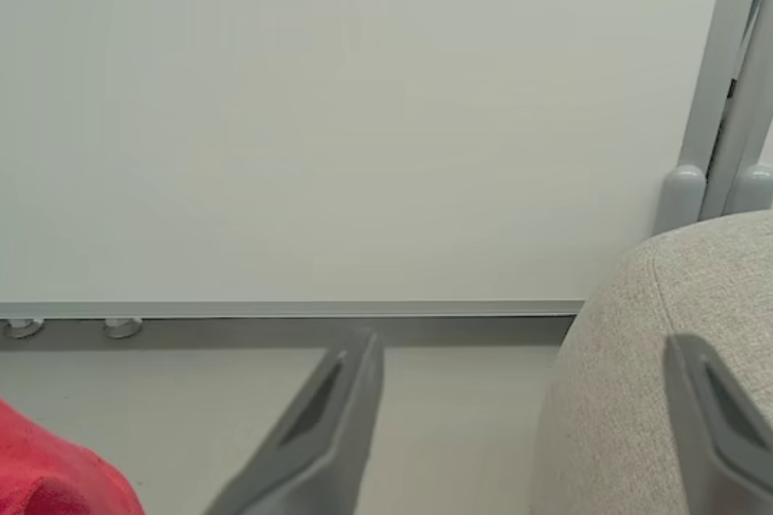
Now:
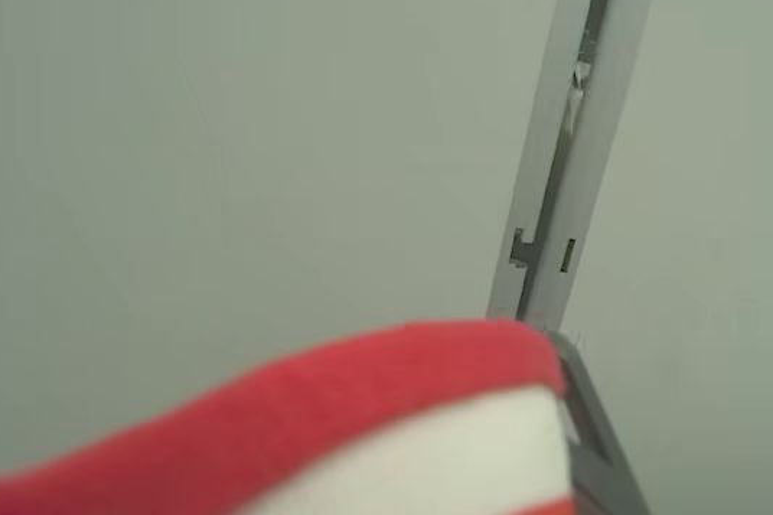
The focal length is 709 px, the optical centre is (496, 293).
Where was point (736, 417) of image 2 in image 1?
out of view
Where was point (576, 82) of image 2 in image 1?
out of view
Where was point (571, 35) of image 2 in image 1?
out of view
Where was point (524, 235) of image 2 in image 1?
out of view
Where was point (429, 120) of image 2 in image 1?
out of view
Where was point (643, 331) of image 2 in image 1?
out of view
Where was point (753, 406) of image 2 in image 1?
out of view
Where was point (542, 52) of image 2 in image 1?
out of view
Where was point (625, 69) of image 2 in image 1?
out of view
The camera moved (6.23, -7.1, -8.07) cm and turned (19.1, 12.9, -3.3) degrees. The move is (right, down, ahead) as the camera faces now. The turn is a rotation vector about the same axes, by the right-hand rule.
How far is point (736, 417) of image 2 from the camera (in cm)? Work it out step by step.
Same point in image 1: out of view, so can't triangulate
Depth ~ 81.6 cm
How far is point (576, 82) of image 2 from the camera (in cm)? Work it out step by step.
Same point in image 1: out of view, so can't triangulate
Depth ~ 66.0 cm
